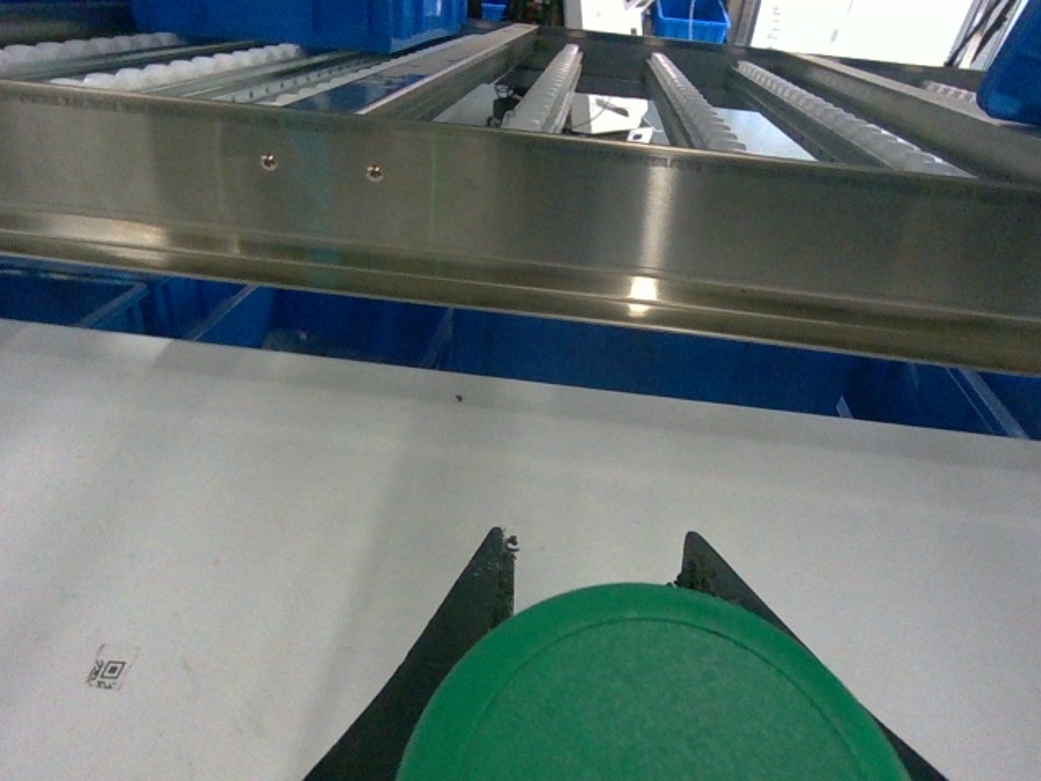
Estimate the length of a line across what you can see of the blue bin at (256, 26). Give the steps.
Actual size ≈ 43.8 cm
Edge pixels: (140, 26), (461, 26)
Size in the image = 461 - 140 = 321 px
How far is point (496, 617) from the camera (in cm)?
7.5
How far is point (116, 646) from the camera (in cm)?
29.7
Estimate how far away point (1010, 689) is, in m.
0.32
